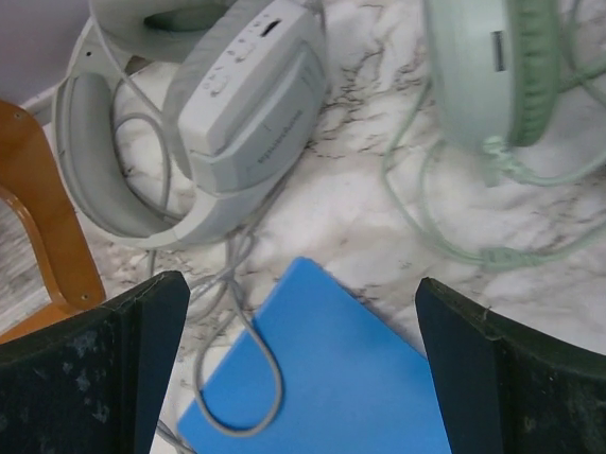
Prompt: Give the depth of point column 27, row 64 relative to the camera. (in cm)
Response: About 33.3 cm

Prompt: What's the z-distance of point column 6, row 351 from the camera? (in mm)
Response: About 84 mm

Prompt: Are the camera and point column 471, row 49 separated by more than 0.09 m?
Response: Yes

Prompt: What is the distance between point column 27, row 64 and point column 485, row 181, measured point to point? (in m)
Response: About 0.355 m

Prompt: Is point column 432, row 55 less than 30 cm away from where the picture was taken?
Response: Yes

